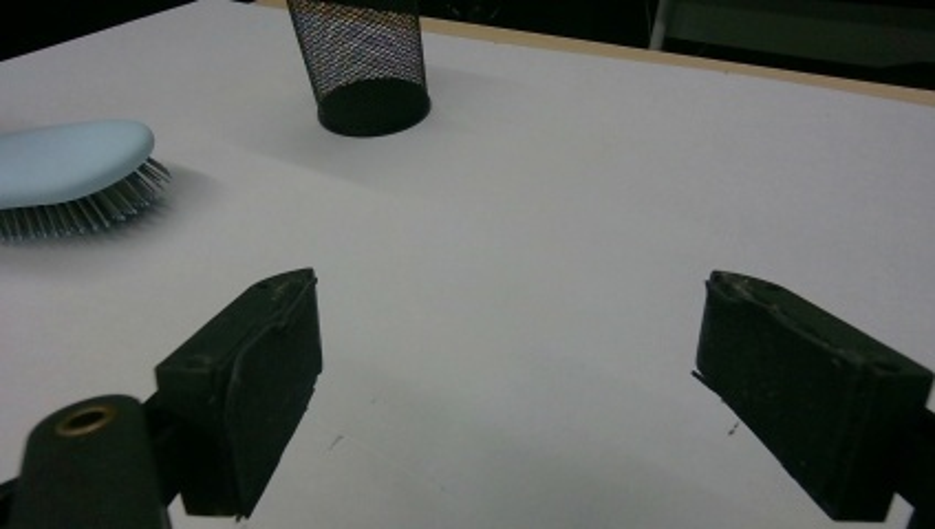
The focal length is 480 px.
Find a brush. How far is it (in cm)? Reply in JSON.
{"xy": [82, 179], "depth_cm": 22.8}
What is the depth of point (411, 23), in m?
0.300
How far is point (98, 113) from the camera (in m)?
0.371
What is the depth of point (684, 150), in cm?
30.3
